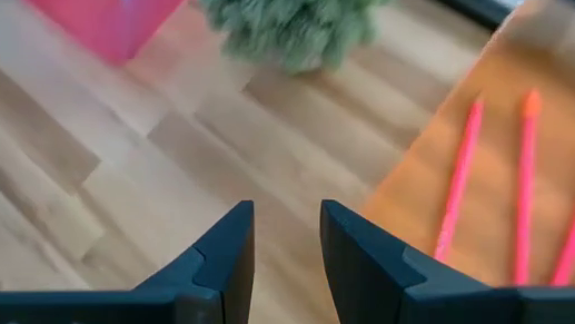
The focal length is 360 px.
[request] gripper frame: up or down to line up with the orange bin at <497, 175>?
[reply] Go down.
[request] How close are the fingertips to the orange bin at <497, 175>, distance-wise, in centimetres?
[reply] 27.2 centimetres, roughly.
